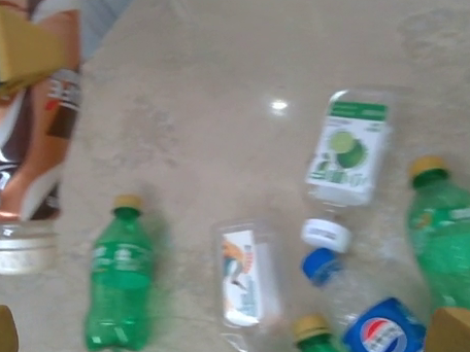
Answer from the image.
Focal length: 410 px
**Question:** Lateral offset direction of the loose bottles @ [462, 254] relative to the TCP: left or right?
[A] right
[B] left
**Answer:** A

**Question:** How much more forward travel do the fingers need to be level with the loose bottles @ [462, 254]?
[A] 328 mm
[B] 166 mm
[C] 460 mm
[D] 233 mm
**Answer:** B

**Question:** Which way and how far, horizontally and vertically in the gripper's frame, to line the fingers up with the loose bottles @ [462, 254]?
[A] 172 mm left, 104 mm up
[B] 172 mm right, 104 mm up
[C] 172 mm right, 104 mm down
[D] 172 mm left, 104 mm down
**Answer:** C

